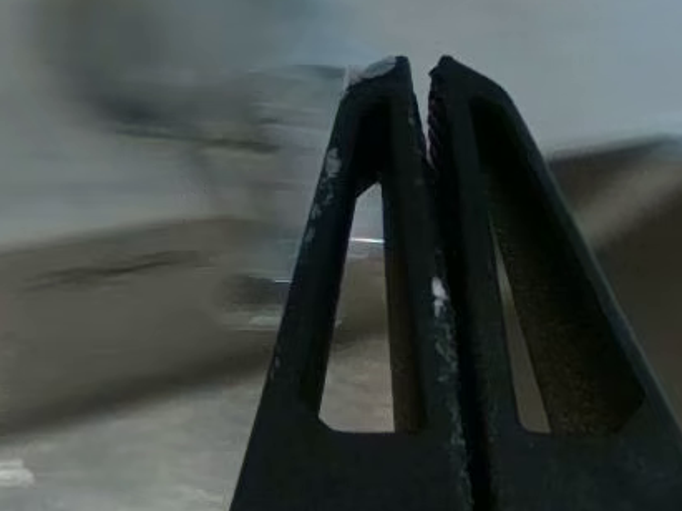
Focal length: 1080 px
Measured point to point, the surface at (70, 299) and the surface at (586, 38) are 9.7 in apart.
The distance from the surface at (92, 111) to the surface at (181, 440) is 9.6 in.
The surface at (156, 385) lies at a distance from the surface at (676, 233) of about 9.2 in.
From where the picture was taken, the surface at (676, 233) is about 18.3 in away.
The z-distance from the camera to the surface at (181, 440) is 20.6 in.
